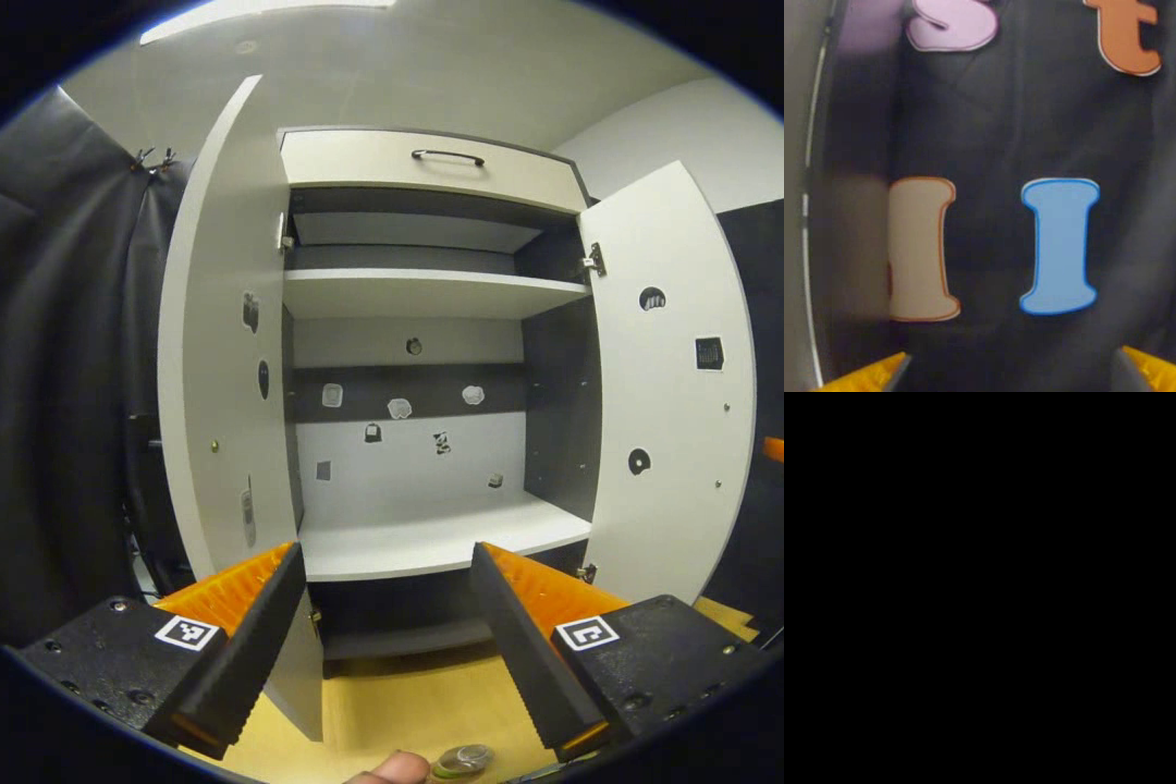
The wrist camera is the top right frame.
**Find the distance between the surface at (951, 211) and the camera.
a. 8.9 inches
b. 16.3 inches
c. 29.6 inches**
c

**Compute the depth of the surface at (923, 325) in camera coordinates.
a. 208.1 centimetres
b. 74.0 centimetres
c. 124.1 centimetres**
b

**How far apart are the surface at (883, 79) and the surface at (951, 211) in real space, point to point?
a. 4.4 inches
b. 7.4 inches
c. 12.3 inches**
c

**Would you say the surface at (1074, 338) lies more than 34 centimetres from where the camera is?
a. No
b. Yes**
b

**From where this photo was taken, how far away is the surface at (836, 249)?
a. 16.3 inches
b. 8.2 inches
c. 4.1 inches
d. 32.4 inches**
a

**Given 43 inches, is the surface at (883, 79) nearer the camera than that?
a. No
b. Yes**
b

